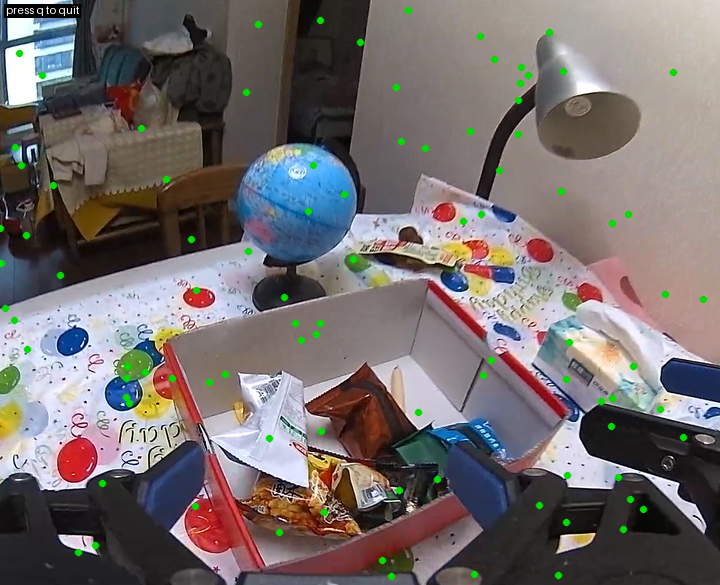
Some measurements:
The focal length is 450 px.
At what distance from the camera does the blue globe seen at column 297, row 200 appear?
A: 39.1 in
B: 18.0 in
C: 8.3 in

B

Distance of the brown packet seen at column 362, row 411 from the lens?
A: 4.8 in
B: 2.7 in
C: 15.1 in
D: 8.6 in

C

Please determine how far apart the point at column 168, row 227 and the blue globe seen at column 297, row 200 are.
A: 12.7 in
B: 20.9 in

B

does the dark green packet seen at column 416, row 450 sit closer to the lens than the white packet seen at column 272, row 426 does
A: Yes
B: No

B

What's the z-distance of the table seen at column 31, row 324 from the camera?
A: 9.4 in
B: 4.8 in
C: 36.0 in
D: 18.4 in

D

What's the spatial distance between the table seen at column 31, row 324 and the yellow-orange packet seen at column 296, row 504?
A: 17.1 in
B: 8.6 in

A

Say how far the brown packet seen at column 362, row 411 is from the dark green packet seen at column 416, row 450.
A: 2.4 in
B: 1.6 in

A

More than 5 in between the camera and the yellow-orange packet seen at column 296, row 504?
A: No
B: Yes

B

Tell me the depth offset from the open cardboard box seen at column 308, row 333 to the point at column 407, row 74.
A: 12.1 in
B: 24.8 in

B

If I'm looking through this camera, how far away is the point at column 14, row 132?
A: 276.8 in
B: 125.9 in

B

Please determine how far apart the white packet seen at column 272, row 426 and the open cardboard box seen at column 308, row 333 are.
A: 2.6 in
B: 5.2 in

B

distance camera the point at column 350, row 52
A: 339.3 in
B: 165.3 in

B

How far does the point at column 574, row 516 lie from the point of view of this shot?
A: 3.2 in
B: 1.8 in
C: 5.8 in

A

